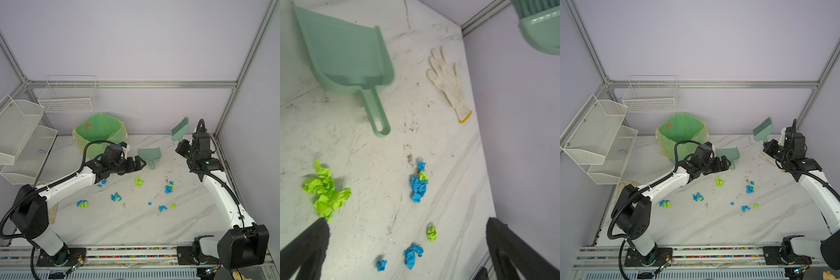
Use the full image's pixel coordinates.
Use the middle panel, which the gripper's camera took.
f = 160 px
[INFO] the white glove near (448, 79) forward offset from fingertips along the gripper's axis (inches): 16
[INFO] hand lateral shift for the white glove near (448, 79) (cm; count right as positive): +12
